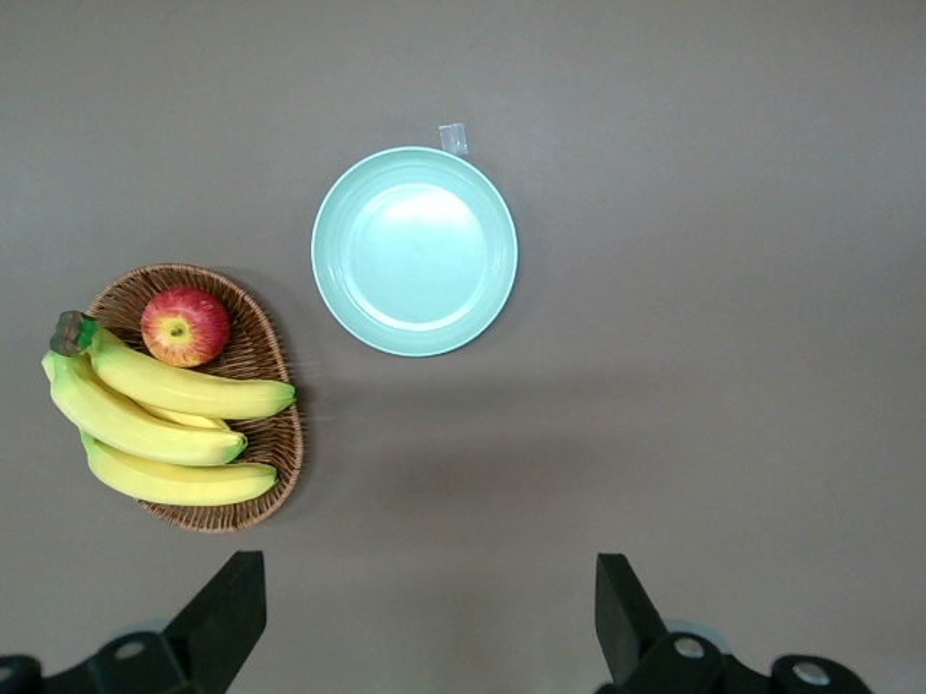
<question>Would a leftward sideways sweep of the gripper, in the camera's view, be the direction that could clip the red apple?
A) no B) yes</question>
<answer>B</answer>
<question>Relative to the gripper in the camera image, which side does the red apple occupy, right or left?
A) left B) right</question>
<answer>A</answer>
